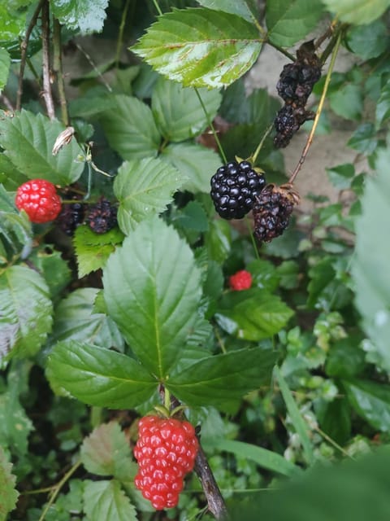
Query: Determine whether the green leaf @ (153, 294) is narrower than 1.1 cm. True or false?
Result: false
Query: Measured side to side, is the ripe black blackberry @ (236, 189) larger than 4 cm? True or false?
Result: false
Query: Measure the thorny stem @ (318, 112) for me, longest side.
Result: 4.8 cm
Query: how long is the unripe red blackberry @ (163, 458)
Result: 2.6 cm
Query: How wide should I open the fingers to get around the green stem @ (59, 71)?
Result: 0.3 cm
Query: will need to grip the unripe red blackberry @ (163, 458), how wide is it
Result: 1.7 cm
